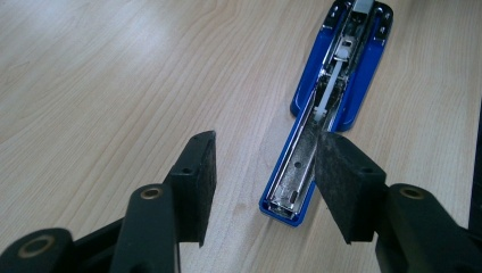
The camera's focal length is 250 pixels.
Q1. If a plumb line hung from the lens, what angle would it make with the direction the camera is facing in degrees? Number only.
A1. 26

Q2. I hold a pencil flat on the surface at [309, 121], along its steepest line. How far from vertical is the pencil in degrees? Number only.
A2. 83

